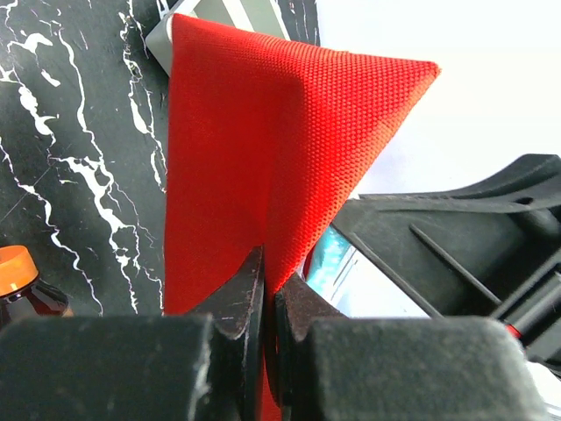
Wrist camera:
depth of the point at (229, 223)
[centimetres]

Its depth is about 14.4cm.

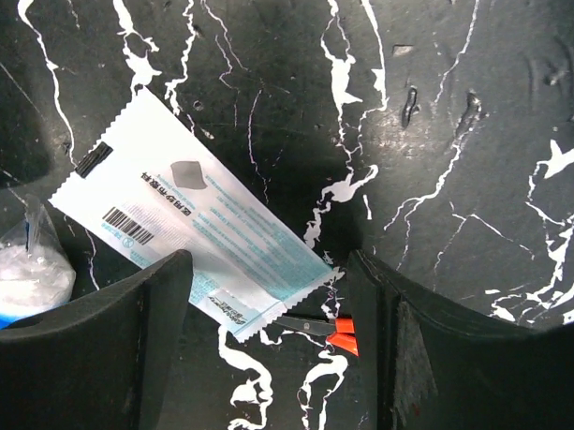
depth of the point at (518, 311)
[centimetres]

Its depth is about 16.9cm.

